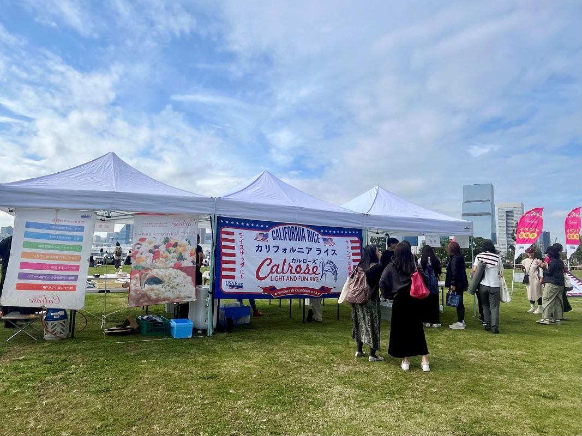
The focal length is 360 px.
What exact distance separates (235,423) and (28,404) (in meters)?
1.80

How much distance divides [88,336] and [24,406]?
2458 millimetres

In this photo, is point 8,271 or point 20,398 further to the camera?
point 8,271

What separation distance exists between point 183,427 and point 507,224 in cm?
6237

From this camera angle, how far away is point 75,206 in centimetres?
496

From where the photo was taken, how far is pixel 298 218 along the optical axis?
6.23m

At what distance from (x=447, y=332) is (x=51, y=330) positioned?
6183mm

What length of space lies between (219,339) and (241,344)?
0.42 m

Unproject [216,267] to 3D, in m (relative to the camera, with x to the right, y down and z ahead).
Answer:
(-1.17, 0.79, 5.71)

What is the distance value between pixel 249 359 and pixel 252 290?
5.31 feet

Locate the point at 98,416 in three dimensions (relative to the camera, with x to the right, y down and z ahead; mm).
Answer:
(-1514, 1564, 2852)

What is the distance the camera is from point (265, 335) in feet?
18.9

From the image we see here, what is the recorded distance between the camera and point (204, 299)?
579 cm

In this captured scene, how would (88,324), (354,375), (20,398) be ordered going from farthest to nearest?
(88,324), (354,375), (20,398)

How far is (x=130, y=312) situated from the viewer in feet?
24.7

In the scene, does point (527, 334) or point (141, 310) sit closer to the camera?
point (527, 334)

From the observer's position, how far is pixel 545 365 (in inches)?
175

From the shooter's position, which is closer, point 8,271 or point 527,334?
point 8,271

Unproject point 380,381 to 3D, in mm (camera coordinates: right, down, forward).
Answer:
(929, 1702, 3764)

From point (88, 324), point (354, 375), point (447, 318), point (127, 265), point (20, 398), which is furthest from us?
point (127, 265)

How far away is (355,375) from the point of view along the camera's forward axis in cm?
394

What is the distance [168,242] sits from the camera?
5.50m

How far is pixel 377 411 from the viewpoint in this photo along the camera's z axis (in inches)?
121
